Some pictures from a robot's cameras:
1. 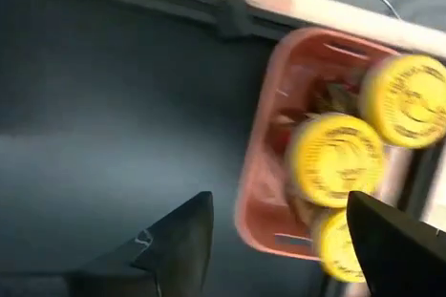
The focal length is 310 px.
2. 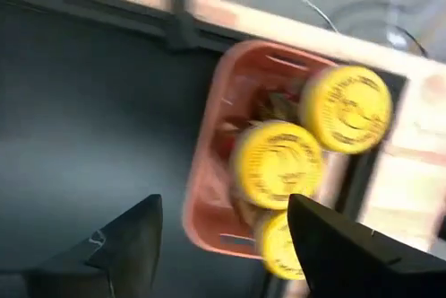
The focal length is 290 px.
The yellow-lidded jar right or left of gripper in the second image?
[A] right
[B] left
A
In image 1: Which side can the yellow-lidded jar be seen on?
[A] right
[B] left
A
